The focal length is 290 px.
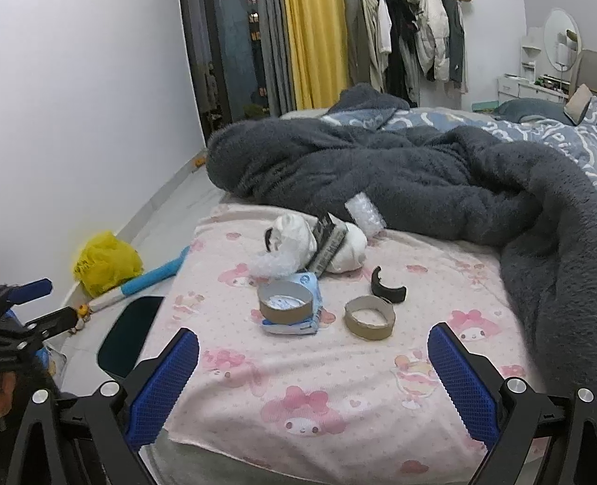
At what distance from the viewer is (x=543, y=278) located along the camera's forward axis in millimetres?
223

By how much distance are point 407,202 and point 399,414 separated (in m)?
0.28

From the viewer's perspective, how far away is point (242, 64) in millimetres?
2183

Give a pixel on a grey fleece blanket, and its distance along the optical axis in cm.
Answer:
(429, 173), 41.9 cm

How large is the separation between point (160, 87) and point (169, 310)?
1.96m

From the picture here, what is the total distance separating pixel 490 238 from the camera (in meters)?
0.34

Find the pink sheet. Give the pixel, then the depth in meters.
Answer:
[313, 378], 0.237 meters

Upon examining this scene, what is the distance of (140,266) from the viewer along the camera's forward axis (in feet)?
3.75

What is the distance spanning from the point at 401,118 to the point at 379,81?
1.10m

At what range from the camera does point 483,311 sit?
10.69 inches

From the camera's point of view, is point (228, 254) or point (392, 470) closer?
point (392, 470)

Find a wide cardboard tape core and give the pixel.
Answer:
(285, 300)

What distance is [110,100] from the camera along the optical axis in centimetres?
117.9

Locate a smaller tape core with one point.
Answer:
(369, 317)

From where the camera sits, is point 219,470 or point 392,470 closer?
point 392,470

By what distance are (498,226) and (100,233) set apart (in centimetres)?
153.5

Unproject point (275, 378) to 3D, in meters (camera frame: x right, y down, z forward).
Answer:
(-0.022, 0.124, 0.239)

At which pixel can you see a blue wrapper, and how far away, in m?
[309,327], 0.275 m

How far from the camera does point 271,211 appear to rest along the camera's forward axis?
0.48 metres

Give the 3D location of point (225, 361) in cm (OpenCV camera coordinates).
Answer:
(-7.4, 11.8, 26.0)

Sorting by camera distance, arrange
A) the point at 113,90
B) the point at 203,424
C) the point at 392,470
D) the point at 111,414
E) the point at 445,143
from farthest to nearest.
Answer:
the point at 113,90, the point at 445,143, the point at 203,424, the point at 392,470, the point at 111,414

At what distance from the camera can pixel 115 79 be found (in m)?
1.19
